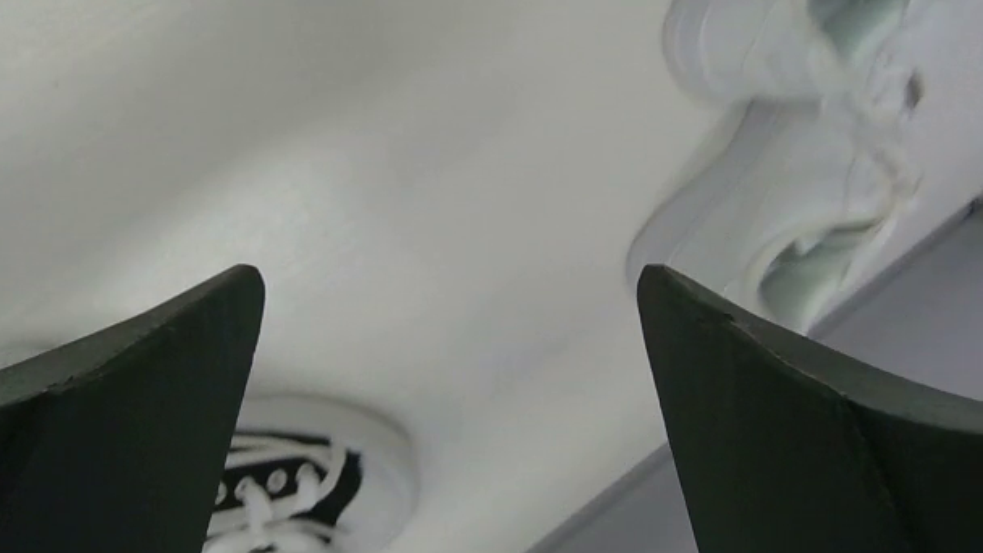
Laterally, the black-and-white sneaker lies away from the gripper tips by 69 millimetres left.
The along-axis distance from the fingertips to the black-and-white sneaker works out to 10 millimetres.
